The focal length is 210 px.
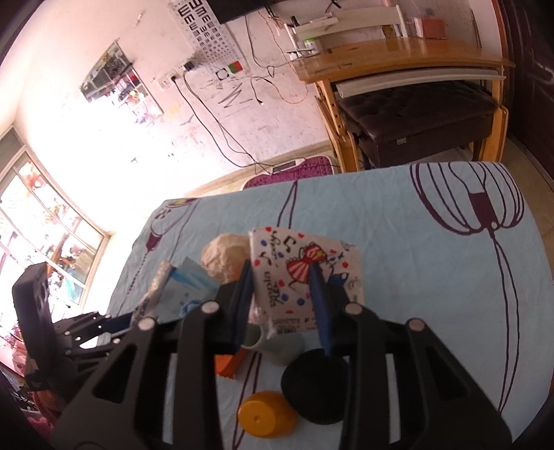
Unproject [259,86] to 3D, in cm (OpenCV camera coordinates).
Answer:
(-13.3, -84.0, 116.8)

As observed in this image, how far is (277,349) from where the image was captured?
12.4 centimetres

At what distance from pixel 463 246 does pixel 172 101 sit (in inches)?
65.39

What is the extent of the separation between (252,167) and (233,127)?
0.368 metres

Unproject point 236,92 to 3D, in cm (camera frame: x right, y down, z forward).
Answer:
(-28.5, -82.1, 120.0)

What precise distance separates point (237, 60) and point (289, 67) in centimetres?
33.3

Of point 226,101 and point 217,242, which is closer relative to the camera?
point 217,242

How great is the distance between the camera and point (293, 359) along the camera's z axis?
131 millimetres

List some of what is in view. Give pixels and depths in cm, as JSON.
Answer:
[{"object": "small printed tissue pack", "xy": [304, 273], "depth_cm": 11.3}]

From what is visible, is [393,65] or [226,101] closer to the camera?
[393,65]

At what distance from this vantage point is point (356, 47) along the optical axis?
0.778 metres

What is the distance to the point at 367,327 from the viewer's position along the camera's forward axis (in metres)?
0.065

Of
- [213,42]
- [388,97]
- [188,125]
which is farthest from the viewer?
[188,125]

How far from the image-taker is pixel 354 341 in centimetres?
6.4

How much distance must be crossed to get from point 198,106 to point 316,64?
3.033 ft

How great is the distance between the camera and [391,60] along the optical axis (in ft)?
1.705

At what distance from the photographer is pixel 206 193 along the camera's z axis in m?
1.828

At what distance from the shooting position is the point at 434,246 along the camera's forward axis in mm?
140
